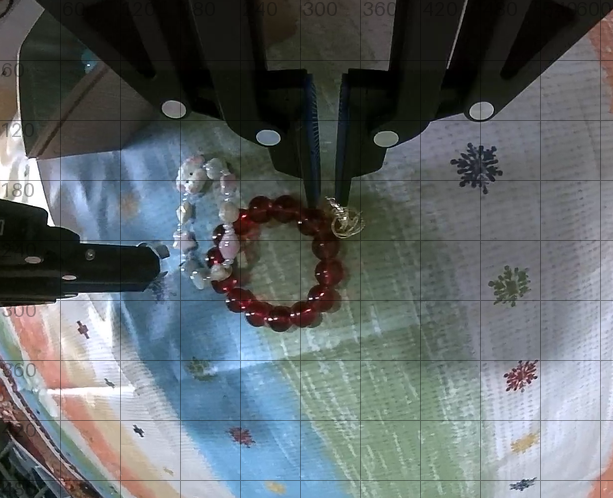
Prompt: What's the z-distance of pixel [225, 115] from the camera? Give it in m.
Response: 0.071 m

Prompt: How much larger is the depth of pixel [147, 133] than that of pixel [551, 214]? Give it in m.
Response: 0.052 m

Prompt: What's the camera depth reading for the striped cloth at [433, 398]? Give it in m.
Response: 0.145 m

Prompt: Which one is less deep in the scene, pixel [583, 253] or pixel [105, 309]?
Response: pixel [583, 253]

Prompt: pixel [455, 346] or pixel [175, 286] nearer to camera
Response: pixel [455, 346]

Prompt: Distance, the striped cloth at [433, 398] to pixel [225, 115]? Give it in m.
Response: 0.166 m

